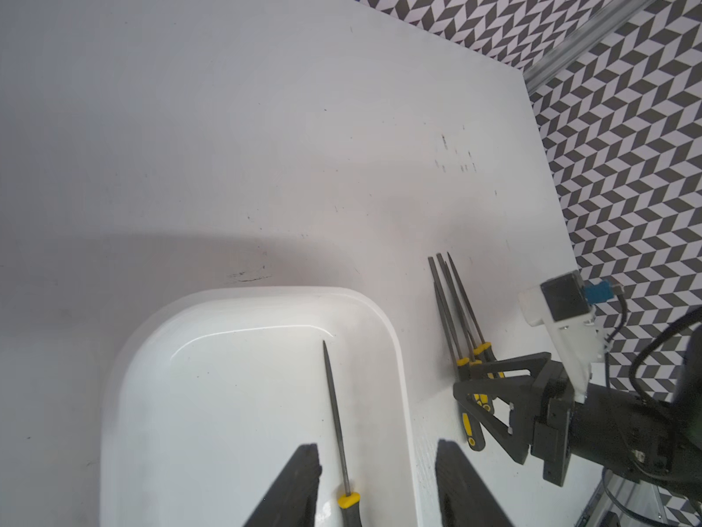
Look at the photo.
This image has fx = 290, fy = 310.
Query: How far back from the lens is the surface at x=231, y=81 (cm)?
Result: ~28.3 centimeters
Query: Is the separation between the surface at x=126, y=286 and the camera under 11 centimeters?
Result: no
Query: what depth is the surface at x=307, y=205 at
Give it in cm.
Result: ~29.3 centimeters
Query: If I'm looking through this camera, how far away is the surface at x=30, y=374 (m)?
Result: ~0.169 meters
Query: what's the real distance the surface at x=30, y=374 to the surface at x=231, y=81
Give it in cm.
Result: ~25.4 centimeters
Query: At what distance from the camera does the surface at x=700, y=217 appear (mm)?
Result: ~495 millimeters
